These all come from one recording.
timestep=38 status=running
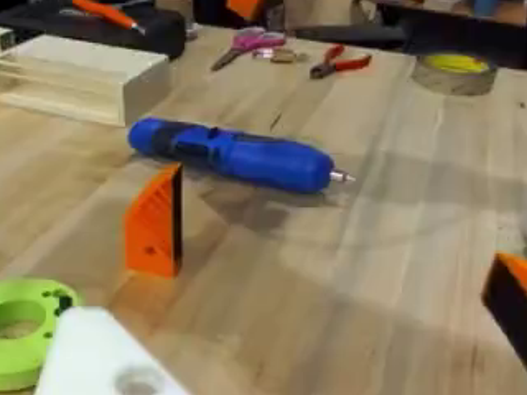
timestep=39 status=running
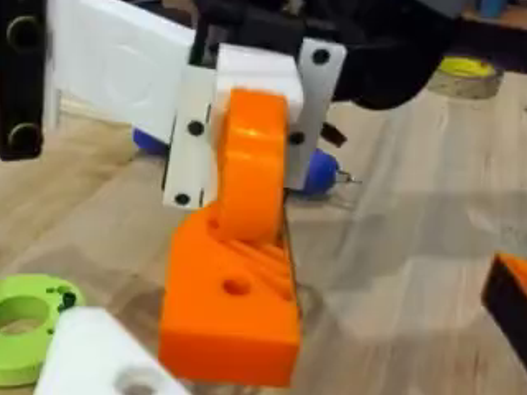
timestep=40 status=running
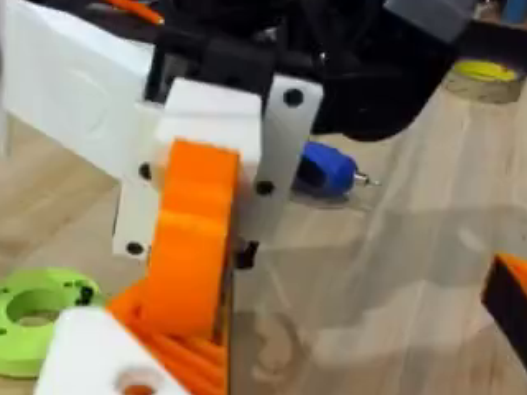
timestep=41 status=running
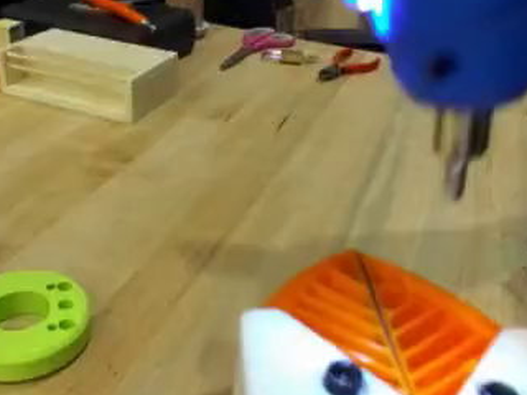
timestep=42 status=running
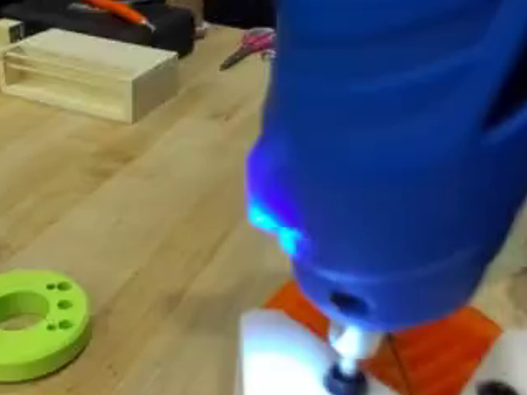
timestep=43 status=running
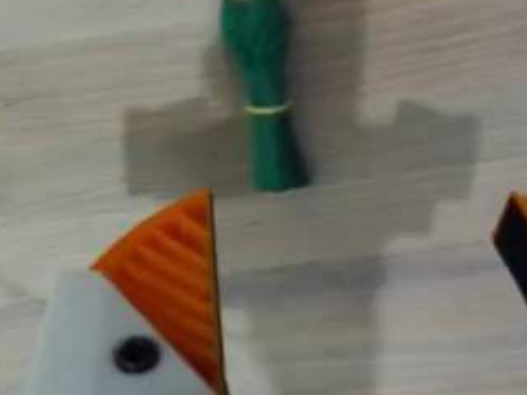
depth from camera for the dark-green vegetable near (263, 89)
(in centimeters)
About 29.6 cm.
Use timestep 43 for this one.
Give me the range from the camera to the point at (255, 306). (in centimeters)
Roughly 33.1 cm.
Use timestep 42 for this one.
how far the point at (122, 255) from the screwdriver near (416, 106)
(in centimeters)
Estimated: 38.7 cm.
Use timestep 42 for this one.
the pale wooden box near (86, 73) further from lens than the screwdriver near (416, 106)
Yes
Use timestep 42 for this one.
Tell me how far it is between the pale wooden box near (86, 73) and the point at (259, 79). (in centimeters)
Just about 24.8 cm.
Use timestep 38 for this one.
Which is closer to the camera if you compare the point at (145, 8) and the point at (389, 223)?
The point at (389, 223) is closer to the camera.
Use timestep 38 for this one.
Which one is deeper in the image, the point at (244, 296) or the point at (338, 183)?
My answer is the point at (338, 183).
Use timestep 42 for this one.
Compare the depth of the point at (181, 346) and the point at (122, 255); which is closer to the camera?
Closer: the point at (181, 346)
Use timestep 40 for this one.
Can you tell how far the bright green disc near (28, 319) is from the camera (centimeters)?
Its depth is about 38.2 cm.
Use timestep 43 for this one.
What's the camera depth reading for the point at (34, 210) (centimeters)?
31.0 cm or so.
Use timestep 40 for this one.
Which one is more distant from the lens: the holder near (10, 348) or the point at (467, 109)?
That would be the point at (467, 109).
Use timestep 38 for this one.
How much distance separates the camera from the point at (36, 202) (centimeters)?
The camera is 51.8 cm from the point at (36, 202).
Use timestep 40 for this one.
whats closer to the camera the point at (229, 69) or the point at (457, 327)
the point at (229, 69)
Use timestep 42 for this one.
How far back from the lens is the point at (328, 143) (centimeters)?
It's roughly 10.5 cm from the lens.
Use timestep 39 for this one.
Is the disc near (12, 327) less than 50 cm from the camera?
Yes
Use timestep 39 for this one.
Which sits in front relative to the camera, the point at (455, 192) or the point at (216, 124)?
The point at (216, 124) sits closer.
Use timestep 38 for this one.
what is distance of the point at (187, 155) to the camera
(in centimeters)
It's roughly 57.5 cm from the lens.
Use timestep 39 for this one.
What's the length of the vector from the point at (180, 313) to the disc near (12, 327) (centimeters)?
About 26.6 cm apart.
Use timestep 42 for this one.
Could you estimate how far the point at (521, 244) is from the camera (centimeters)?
Depth: 53.1 cm.
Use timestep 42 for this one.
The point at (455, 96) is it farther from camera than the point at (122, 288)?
No
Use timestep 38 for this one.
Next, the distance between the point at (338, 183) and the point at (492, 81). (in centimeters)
I get 37.7 cm.
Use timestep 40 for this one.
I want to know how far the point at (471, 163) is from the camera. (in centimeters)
Looks like 65.5 cm.
